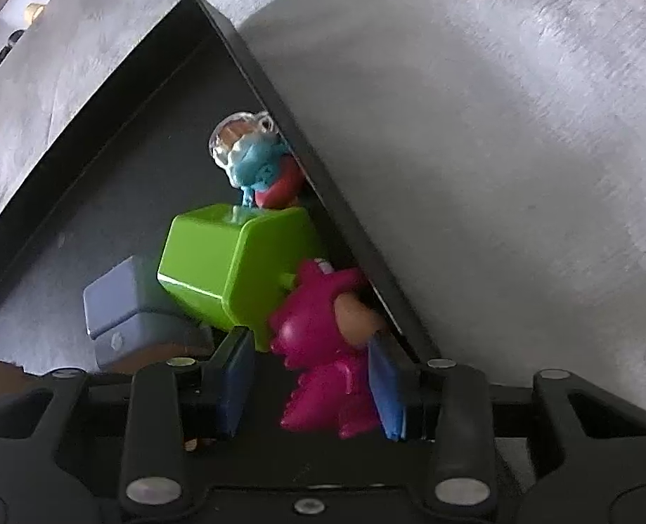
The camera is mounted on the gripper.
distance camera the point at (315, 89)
25.1cm
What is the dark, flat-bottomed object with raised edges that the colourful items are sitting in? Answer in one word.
Tray
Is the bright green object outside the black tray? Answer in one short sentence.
No, it is inside the tray.
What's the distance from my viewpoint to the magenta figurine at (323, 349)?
17.3cm
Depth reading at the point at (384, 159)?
21.6cm
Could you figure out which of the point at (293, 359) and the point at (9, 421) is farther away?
the point at (293, 359)
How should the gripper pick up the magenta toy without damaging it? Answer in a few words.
Close gently around its body
